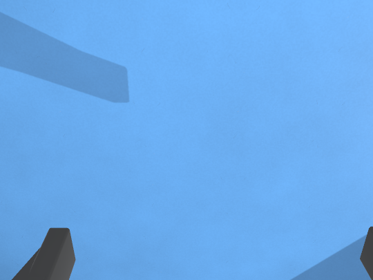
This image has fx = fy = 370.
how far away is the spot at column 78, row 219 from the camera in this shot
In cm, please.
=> It's about 18.0cm away.
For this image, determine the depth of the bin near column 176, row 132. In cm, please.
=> The bin near column 176, row 132 sits about 15.5cm away.
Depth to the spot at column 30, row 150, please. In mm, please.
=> 161mm, roughly.
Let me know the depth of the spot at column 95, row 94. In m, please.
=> Roughly 0.148m from the viewpoint.
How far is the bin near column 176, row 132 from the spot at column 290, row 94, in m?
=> Roughly 0.049m in a straight line.
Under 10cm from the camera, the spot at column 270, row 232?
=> nope
